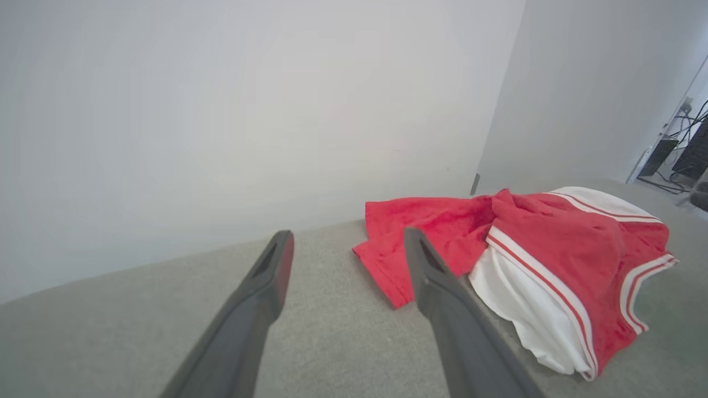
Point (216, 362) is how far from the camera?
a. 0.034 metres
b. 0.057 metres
b.

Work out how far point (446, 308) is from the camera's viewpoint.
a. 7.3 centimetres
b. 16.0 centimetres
a.

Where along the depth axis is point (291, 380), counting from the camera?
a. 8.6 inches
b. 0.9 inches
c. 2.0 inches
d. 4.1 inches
a.

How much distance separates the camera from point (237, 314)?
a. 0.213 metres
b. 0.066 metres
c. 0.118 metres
b.

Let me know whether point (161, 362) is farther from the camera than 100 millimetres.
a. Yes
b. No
a.

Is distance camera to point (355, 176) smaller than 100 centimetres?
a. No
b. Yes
b.

